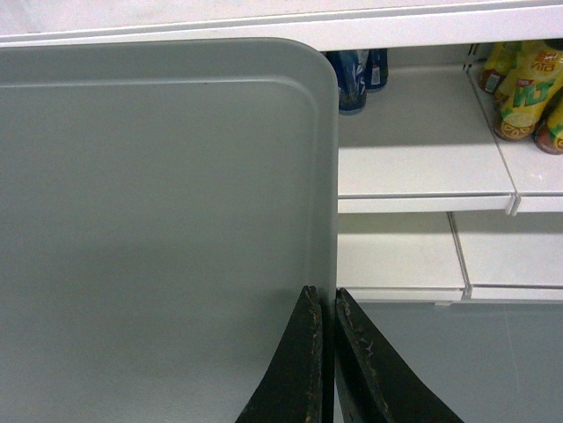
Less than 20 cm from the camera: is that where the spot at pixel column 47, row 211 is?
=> Yes
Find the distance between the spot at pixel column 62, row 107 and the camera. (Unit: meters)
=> 0.160 m
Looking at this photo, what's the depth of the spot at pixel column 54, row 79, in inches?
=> 6.6 in
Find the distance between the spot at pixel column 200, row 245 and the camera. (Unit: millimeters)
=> 118 mm
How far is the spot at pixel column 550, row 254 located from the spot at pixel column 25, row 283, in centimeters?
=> 94.0 cm
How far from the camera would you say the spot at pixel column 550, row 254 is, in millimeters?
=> 773 mm
